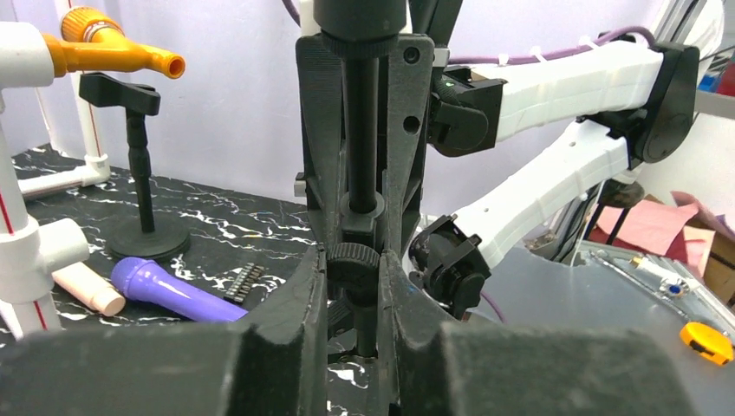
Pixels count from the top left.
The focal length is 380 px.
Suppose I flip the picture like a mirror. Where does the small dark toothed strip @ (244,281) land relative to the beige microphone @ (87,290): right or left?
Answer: Left.
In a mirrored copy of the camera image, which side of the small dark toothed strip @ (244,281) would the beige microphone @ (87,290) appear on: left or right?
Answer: Right.
